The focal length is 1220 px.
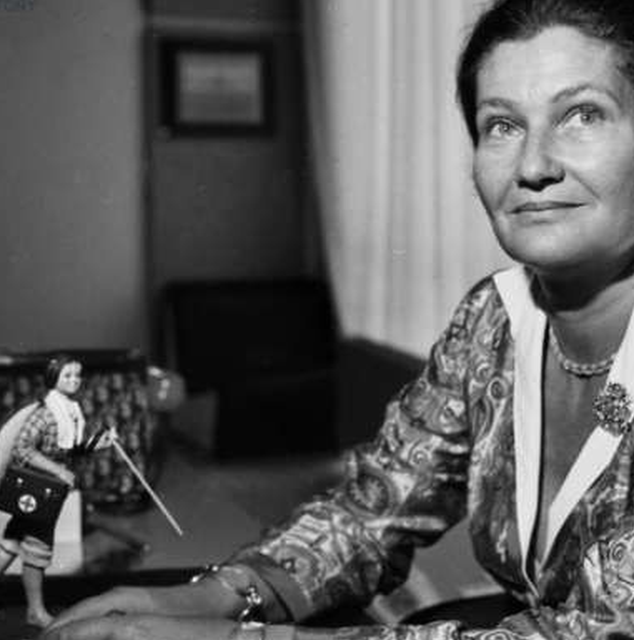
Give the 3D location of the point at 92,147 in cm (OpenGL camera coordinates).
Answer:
(-41, 32, -224)

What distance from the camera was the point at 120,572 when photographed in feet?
4.33

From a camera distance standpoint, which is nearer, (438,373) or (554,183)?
(554,183)

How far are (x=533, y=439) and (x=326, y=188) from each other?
144cm

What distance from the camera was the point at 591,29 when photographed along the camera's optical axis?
122cm

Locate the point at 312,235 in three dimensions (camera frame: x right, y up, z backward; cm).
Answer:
(-1, 18, -259)

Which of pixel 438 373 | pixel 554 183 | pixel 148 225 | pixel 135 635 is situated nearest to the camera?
pixel 135 635

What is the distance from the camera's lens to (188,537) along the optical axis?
1.50m

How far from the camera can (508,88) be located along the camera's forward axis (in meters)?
1.23

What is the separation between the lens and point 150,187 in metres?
2.35

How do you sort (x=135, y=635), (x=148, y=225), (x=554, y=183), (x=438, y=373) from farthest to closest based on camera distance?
(x=148, y=225) → (x=438, y=373) → (x=554, y=183) → (x=135, y=635)

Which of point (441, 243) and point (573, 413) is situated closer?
point (573, 413)

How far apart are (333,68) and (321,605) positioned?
1.55m

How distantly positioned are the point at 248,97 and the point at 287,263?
35 centimetres

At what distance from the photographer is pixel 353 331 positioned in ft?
8.26

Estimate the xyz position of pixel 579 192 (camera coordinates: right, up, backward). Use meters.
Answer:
(0.26, 0.13, -1.21)

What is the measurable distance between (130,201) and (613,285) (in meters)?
1.26

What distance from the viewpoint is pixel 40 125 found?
2.13m

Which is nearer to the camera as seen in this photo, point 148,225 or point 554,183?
point 554,183

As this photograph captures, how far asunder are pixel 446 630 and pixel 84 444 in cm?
39

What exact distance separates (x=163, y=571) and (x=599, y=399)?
492 mm

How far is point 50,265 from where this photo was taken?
2303mm

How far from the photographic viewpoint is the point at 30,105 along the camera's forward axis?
6.95 ft
